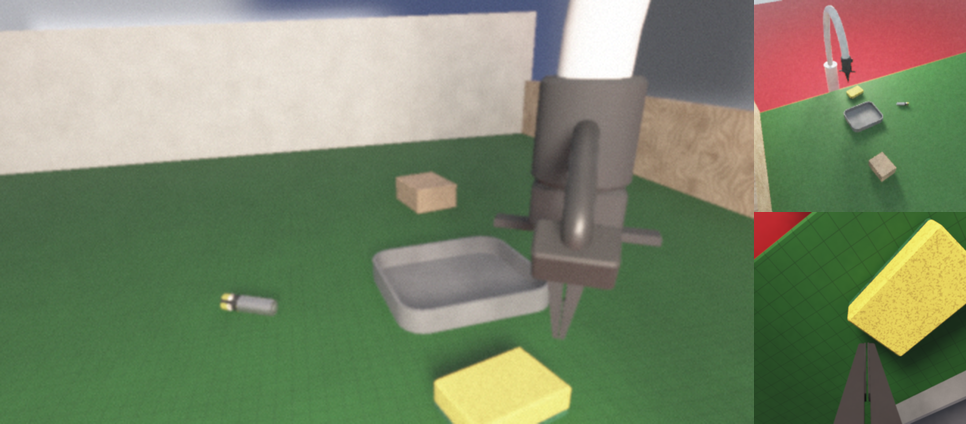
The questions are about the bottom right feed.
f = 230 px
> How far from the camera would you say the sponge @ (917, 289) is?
Approximately 16.1cm.
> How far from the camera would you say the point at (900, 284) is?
Approximately 15.9cm.
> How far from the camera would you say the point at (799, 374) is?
Approximately 24.3cm.
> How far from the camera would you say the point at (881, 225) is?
Approximately 16.4cm.
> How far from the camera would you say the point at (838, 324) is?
Approximately 20.9cm.
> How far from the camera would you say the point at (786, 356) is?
Approximately 22.9cm.
